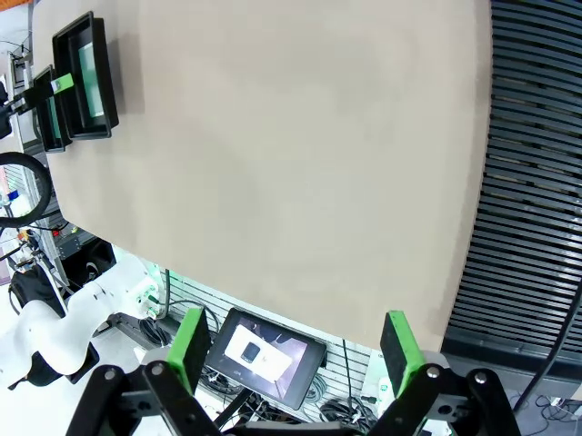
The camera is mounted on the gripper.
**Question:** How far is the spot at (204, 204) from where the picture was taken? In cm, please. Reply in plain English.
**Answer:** Looking through the camera, the spot at (204, 204) is about 43.3 centimeters away.

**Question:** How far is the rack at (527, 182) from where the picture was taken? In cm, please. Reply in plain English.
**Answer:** Looking through the camera, the rack at (527, 182) is about 21.1 centimeters away.

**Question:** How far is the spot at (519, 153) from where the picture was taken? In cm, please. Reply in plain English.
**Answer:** Looking through the camera, the spot at (519, 153) is about 20.6 centimeters away.

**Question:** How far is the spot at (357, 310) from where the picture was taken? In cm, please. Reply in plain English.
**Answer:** Looking through the camera, the spot at (357, 310) is about 38.0 centimeters away.

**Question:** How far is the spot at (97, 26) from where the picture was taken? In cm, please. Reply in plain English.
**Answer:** Looking through the camera, the spot at (97, 26) is about 33.1 centimeters away.

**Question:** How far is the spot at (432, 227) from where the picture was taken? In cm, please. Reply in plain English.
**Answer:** Looking through the camera, the spot at (432, 227) is about 29.2 centimeters away.

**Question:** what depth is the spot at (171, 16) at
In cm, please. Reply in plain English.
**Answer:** The spot at (171, 16) lies at roughly 32.9 centimeters from the camera.

